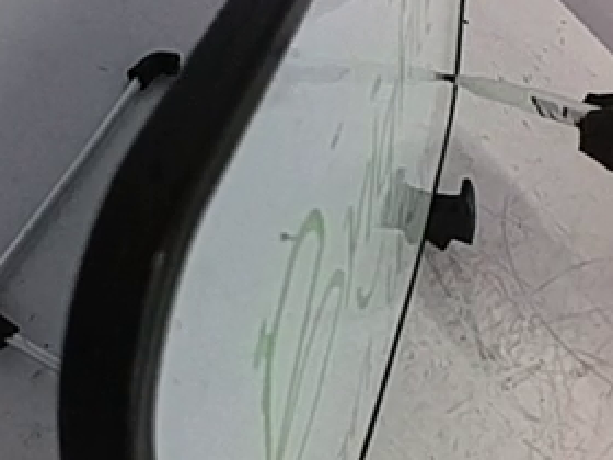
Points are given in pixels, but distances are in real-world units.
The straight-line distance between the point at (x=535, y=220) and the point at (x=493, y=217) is 1.3 in.
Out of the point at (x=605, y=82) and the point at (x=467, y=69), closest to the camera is the point at (x=467, y=69).
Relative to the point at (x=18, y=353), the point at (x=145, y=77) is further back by 3.2 in.
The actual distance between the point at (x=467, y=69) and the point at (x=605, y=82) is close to 6.0 in.
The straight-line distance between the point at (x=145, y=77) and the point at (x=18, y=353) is 5.5 in.
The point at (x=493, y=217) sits 15.3 in from the camera.
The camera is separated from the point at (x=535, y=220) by 16.0 in.
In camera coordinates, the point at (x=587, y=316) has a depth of 15.4 in.
